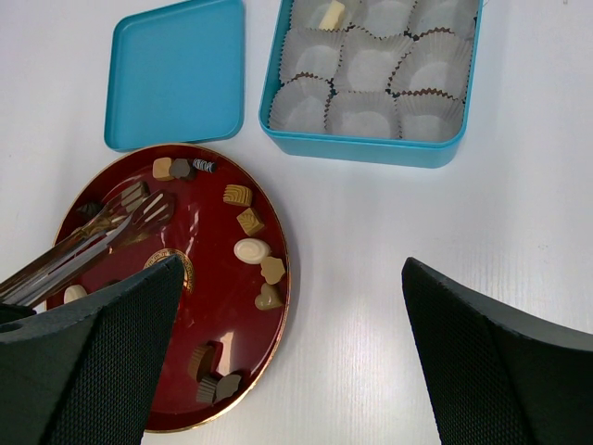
Question: To drop the teal lid out of the shot soonest, which way should the camera pan, right or left?
Answer: right

Question: Would a rule saying the gripper must be to the left of the teal lid, in the camera's view, be satisfied?
Answer: no

